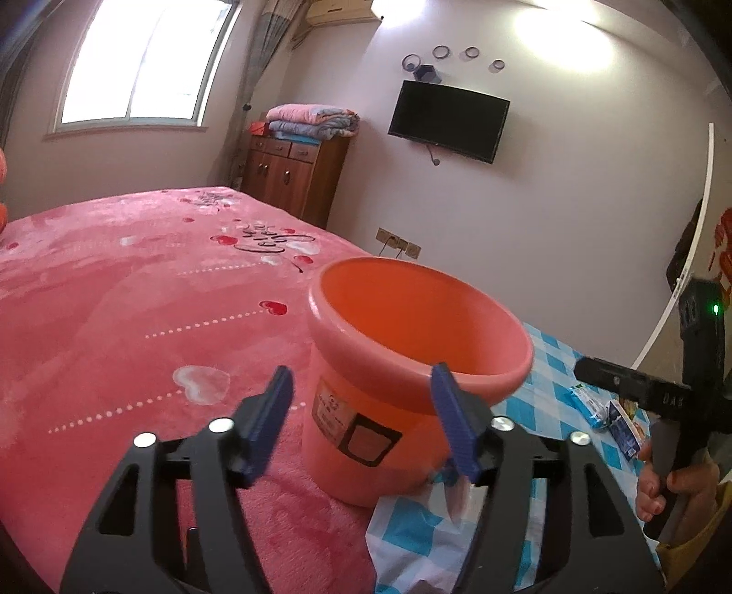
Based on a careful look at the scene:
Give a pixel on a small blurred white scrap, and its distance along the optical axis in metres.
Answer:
[455,496], 0.208 metres

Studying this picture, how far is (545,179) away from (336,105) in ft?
5.437

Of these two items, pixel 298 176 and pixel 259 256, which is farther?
pixel 298 176

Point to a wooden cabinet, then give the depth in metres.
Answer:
[293, 174], 1.906 metres

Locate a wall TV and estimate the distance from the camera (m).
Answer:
(449, 121), 1.390 m

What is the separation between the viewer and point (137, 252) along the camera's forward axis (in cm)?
58.3

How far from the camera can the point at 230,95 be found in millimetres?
1853

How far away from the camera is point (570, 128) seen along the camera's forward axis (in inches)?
40.77

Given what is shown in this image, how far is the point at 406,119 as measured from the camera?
1533mm

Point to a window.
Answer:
(142, 64)

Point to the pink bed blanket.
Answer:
(115, 311)

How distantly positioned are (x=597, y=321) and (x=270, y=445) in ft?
6.044

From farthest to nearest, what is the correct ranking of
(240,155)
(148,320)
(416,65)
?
(240,155), (416,65), (148,320)

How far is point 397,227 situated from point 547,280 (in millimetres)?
1051

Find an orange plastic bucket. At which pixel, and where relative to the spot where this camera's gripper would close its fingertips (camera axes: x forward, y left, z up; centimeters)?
(403, 366), offset (2.2, -2.3, -0.3)

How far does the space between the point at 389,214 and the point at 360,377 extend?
1.854 m

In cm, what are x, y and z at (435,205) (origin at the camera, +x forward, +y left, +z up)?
(168.4, -47.2, 59.5)

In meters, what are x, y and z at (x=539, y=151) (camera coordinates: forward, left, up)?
(1.200, -1.012, 0.840)

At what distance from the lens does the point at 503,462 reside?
0.060 meters

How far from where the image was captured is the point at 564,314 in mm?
1356

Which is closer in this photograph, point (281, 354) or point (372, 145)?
point (281, 354)

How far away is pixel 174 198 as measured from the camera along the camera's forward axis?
108.6cm

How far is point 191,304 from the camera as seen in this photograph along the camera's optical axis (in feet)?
1.631
